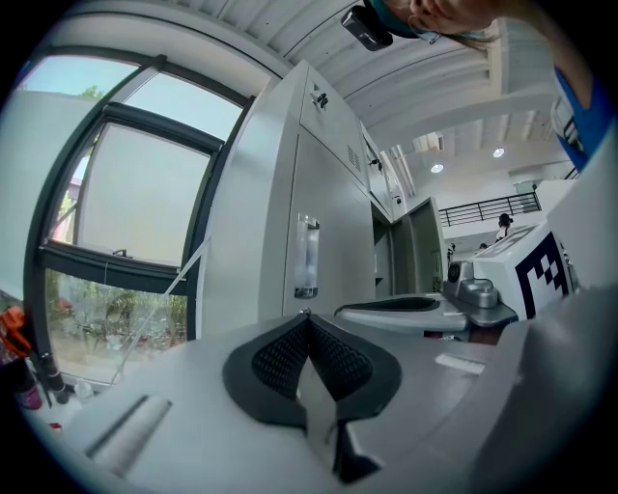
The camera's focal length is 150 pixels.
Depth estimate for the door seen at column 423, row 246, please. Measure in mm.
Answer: ~399 millimetres
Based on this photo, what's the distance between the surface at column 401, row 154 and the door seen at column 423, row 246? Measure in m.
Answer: ~5.817 metres
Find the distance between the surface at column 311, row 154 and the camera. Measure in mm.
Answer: ~233 millimetres
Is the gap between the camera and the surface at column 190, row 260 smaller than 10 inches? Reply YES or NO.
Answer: NO
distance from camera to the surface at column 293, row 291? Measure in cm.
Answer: ~16.8 centimetres
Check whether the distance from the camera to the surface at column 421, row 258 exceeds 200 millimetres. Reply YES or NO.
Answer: YES
